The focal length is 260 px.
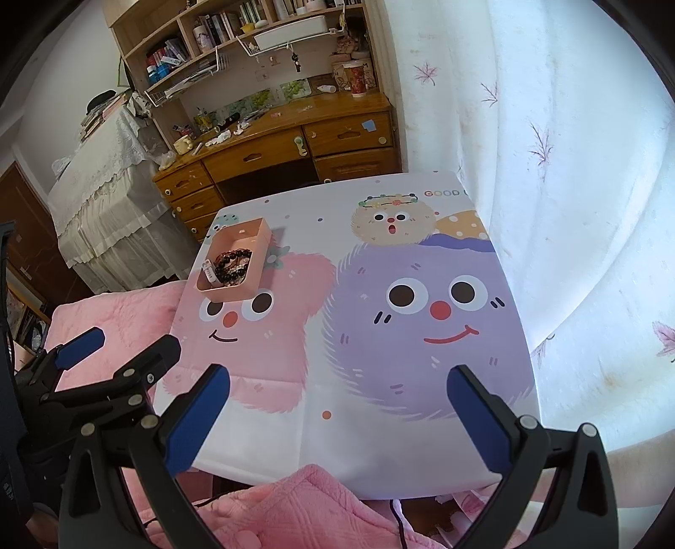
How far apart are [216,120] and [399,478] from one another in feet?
5.95

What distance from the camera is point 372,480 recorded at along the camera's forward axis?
0.863 feet

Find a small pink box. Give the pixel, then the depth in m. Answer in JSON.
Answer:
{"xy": [257, 241], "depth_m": 0.493}

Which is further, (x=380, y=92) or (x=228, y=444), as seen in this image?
(x=380, y=92)

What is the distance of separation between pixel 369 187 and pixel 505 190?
345 mm

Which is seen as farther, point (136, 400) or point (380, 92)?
point (380, 92)

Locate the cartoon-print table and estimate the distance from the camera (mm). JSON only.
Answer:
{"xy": [380, 406], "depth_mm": 319}

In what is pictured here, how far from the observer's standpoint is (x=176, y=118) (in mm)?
1048

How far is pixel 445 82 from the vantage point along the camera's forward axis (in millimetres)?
415

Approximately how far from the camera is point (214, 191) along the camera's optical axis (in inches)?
43.37

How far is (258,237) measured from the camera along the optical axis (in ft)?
1.63

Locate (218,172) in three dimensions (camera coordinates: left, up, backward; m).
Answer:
(0.555, 0.545, -1.007)

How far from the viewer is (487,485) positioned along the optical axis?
0.721 feet

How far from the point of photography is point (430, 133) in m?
0.54

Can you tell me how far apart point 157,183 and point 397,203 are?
1.22 meters

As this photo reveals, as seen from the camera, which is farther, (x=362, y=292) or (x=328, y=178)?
(x=328, y=178)

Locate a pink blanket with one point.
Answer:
(304, 507)

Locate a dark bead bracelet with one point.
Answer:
[233, 259]

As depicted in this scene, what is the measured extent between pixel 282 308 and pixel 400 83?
0.59m

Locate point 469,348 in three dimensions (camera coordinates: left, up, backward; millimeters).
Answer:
(-188, -82, -331)

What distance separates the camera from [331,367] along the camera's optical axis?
364mm
